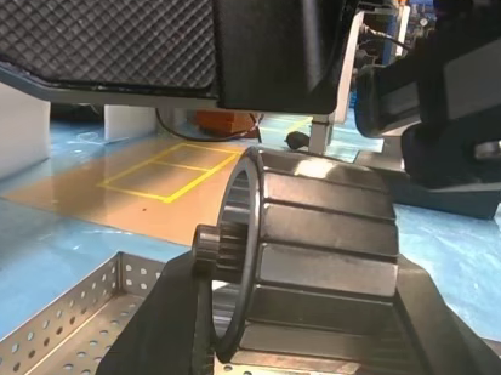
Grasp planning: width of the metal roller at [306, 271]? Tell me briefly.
The span of the metal roller at [306, 271] from edge to edge is 0.035 metres.
